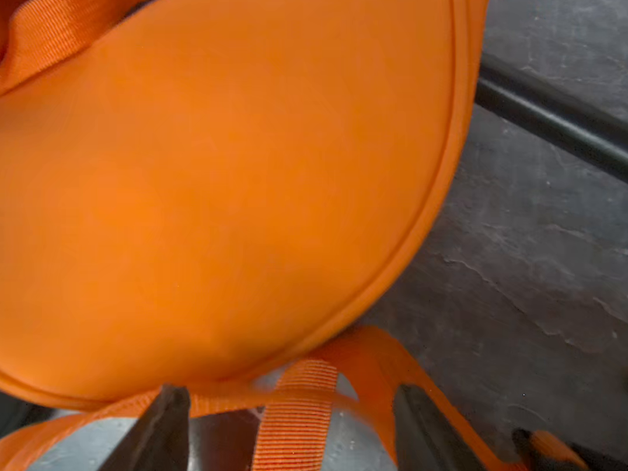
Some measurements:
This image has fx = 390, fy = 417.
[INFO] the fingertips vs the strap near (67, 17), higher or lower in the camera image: lower
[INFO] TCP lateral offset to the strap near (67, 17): left by 10cm
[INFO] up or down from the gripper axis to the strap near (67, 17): up
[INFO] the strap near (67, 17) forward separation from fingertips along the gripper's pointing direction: 12cm
